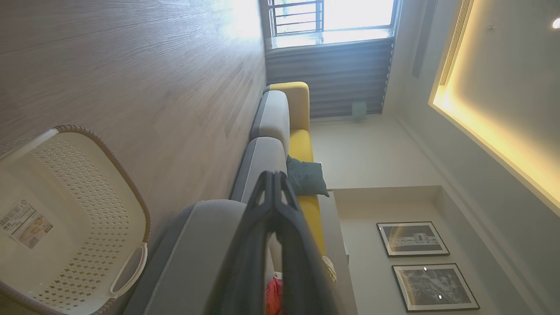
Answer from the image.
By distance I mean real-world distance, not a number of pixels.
### The point at (258, 68) from the point at (396, 254), distance?
2.7 m

### Of the point at (498, 275) and the point at (258, 68), which is a longer way from the camera?
the point at (258, 68)

### What's the z-distance of the point at (394, 157) from the camera?
3.1 m

### Is it the case that the point at (158, 190) is closer to the camera than the point at (464, 130)?
yep

### Are the camera and the point at (396, 254) separated by more than 0.9 m?
yep

### Tell me the distance from the viewpoint to the point at (397, 78).
3.6 m

### Measure the straight-line distance from the point at (464, 130) to the point at (498, 275).
1.6 m

